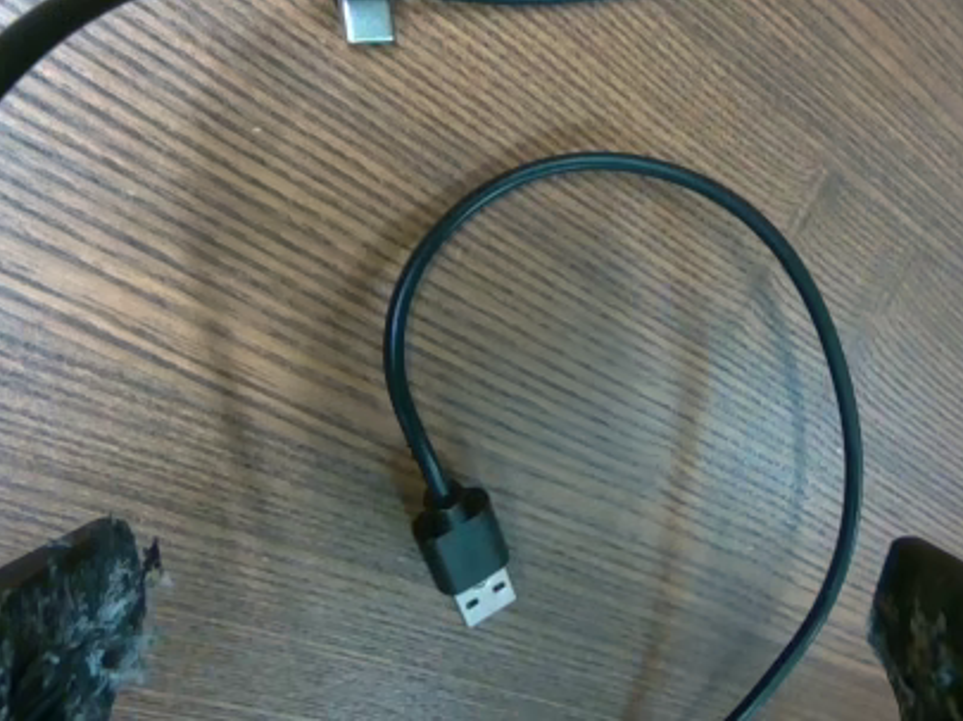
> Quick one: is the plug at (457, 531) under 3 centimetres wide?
yes
